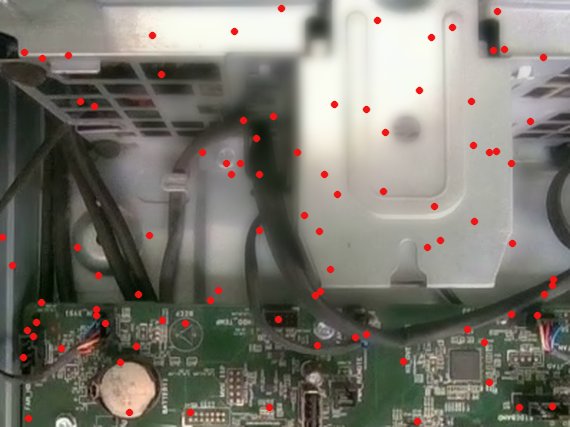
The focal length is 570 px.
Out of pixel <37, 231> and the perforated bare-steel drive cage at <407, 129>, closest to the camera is the perforated bare-steel drive cage at <407, 129>.
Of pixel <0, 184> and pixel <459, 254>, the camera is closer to pixel <459, 254>.
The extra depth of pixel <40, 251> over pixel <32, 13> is 8.4 cm.
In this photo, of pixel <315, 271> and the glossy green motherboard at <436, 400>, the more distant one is the glossy green motherboard at <436, 400>.
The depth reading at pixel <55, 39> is 13.0 cm.
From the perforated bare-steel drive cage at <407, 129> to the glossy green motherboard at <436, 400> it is 11.9 cm.
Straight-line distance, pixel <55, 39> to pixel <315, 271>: 8.0 cm.
